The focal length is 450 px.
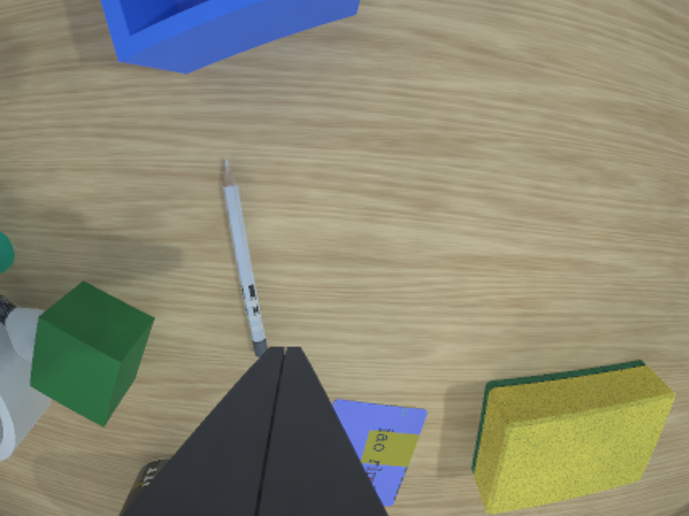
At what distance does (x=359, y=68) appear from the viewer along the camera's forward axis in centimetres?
18.3

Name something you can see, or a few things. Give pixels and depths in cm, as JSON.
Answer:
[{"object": "card", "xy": [383, 441], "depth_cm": 24.7}, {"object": "block", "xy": [89, 352], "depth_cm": 17.6}, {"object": "sponge", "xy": [567, 434], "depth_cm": 20.2}, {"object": "bulb", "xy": [16, 324], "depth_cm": 19.4}, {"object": "pencil", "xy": [244, 262], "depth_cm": 20.4}]

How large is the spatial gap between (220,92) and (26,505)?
0.372 meters

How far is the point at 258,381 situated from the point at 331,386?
13.1cm

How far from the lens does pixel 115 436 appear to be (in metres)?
0.247

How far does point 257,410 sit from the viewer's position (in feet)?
0.320

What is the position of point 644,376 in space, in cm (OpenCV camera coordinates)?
(17.7, 7.0, 21.9)

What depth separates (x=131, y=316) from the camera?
209 millimetres

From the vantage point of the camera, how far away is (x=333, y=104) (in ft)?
0.617

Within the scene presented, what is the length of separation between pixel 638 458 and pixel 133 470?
1.060ft

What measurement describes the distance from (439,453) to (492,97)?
0.203 meters

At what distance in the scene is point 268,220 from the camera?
20.4 centimetres

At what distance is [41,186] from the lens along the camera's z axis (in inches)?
7.68

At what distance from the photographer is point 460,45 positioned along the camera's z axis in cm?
18.0

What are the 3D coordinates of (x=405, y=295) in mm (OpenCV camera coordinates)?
(30, 18, 218)
